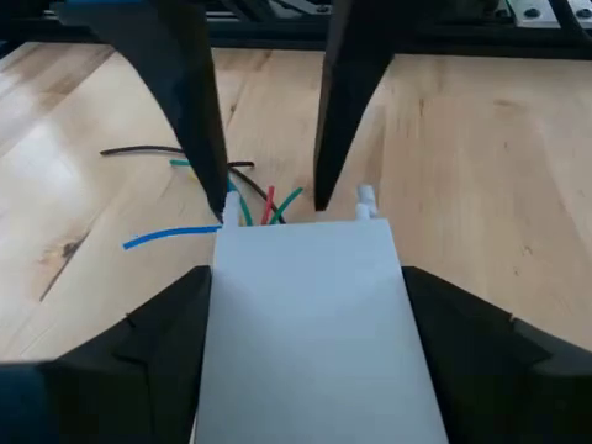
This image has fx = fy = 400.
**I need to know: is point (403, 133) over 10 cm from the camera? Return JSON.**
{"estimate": true}

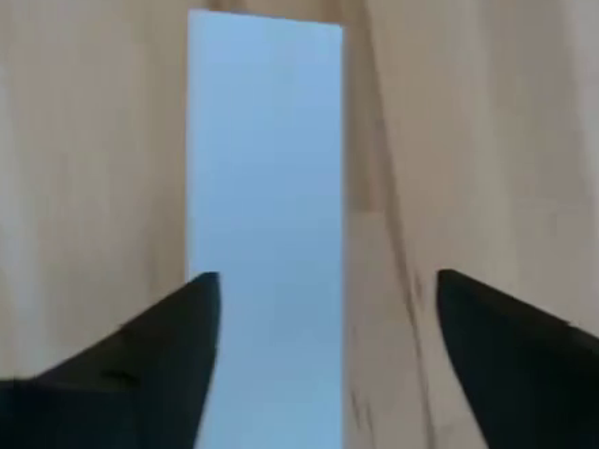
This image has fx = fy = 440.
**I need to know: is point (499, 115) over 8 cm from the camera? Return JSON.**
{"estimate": true}

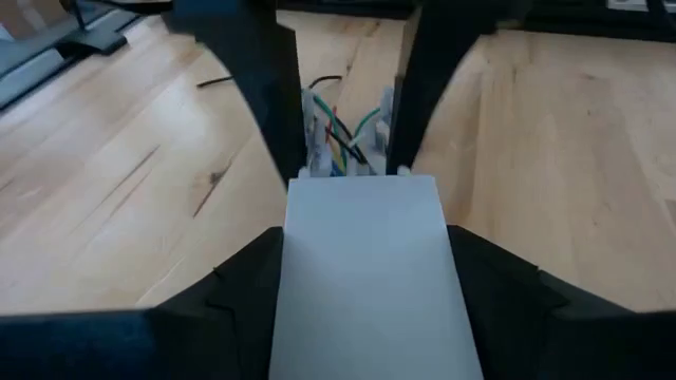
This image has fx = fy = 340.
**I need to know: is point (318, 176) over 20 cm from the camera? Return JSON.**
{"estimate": false}

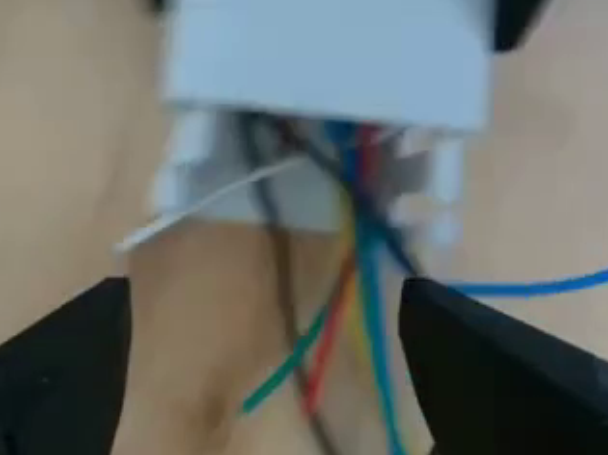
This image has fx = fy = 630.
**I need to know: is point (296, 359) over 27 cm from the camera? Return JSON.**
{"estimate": false}

